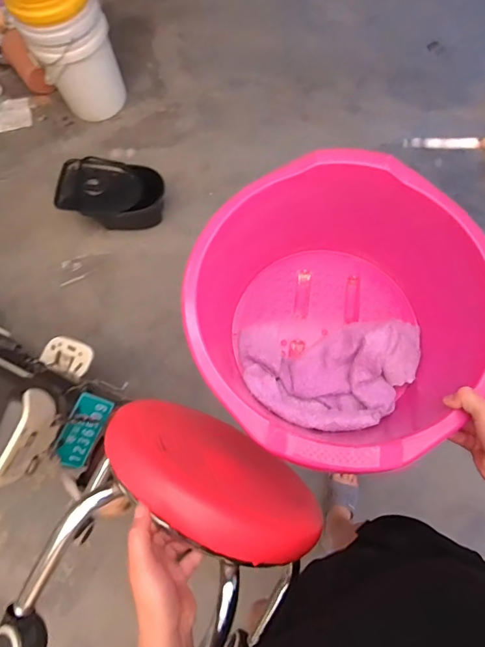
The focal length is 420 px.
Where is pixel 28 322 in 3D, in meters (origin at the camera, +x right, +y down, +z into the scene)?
(-0.902, -0.004, 1.772)

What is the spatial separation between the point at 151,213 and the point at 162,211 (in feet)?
0.26

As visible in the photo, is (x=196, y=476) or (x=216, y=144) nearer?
(x=196, y=476)

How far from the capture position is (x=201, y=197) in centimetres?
185.1

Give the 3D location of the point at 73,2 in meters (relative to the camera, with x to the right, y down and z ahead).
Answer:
(-0.654, -1.243, 1.626)

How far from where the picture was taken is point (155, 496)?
1.515 ft

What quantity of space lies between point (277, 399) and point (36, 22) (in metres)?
1.84

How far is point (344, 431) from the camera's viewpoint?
1.942ft

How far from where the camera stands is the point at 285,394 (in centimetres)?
64.5

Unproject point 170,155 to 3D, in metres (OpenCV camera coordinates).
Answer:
(-0.346, -0.803, 2.005)

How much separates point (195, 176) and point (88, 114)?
0.64m

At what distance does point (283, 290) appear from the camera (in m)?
0.72

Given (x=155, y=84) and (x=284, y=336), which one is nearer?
(x=284, y=336)

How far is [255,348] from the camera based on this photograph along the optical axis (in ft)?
2.19

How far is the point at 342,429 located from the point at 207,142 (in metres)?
1.78

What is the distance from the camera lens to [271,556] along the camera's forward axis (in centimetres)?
48.1

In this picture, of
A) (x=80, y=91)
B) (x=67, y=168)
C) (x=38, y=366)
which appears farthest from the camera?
(x=80, y=91)

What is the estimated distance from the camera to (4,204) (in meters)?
1.87

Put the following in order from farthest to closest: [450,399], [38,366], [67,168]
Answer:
[67,168], [38,366], [450,399]

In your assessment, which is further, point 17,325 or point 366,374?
point 17,325

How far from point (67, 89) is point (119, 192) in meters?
0.63

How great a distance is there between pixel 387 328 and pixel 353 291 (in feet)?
0.37

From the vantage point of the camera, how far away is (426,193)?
1.844 feet
